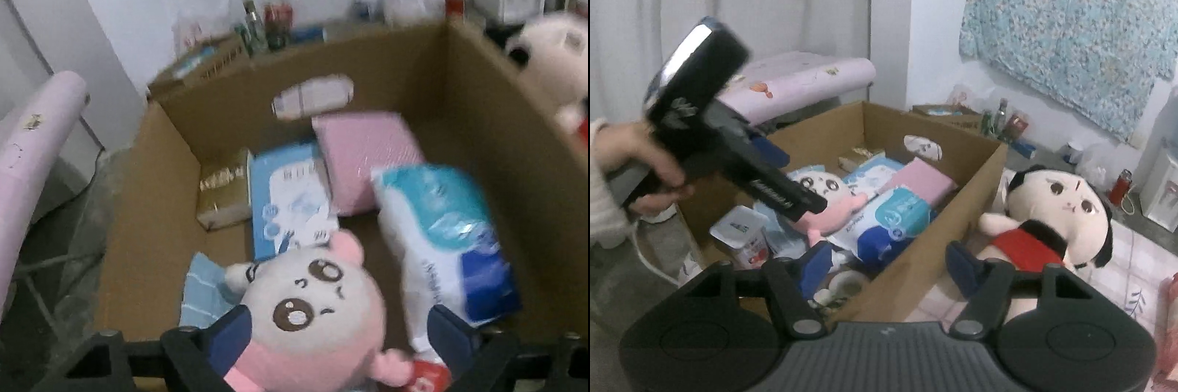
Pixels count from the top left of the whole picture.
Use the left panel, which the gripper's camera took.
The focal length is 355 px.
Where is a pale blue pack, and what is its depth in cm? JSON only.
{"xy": [289, 198], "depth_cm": 29.0}
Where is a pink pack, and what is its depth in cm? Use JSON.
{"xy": [364, 160], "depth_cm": 28.4}
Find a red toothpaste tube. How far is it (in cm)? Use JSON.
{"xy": [424, 385], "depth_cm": 18.9}
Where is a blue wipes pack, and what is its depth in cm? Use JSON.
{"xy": [446, 236], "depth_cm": 20.6}
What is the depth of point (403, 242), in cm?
21.0
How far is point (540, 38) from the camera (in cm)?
22.6
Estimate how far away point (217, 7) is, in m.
1.246
